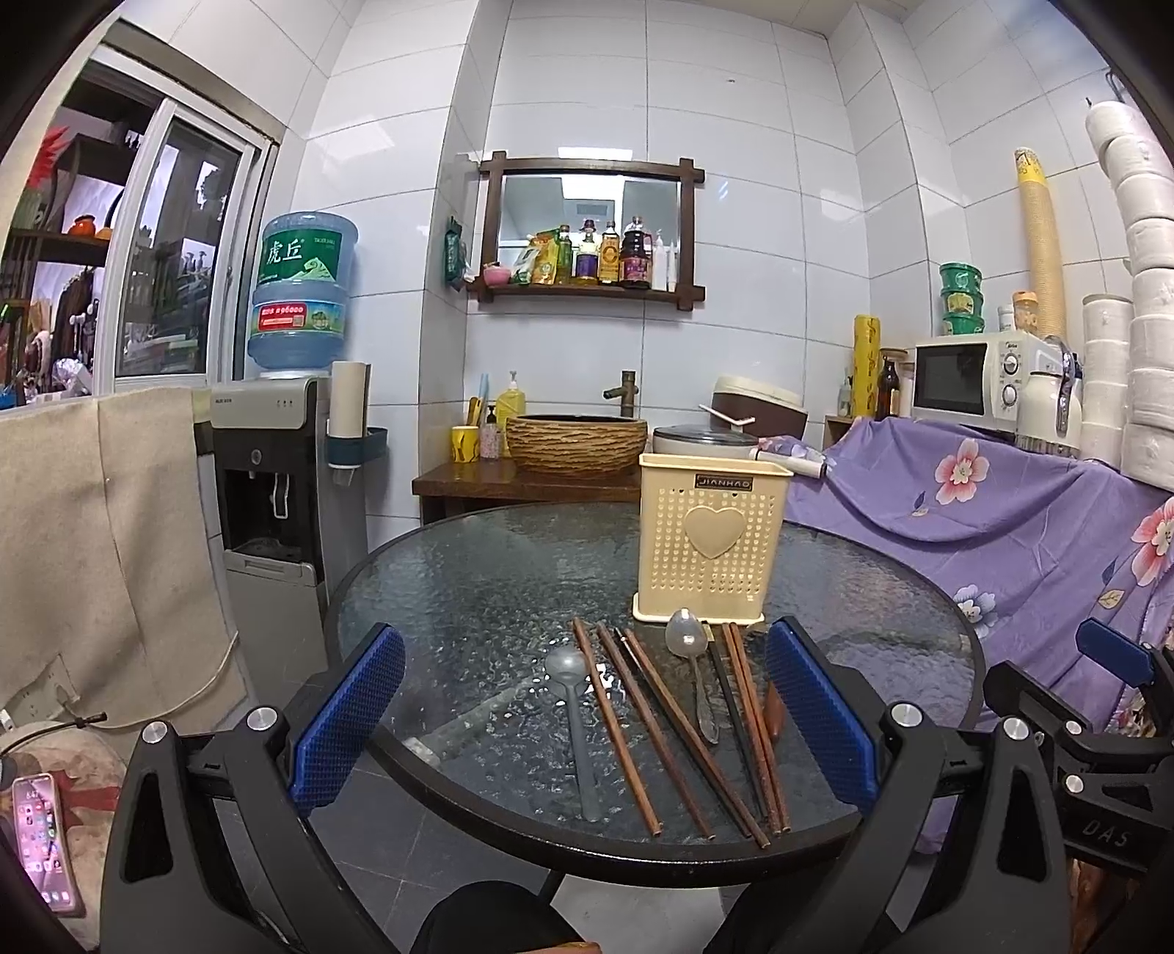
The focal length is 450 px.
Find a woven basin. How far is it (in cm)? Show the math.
Position in the image: (544, 442)
Opposite edges: (508, 442), (644, 446)
Size in pixels = √((644 - 508)² + (446 - 442)²) = 136 px
Real size ≈ 34.8 cm
Depth = focal length × real size / size in pixels = 450 × 34.8 / 136 = 115.1 cm
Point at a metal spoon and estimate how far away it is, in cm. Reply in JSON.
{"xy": [564, 664], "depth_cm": 34.5}
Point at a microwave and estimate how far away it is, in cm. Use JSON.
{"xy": [960, 362], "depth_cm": 83.9}
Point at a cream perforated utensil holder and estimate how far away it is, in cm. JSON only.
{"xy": [711, 514], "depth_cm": 39.2}
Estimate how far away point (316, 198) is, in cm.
93.0
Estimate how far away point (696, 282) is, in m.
1.37
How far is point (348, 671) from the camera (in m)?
0.09
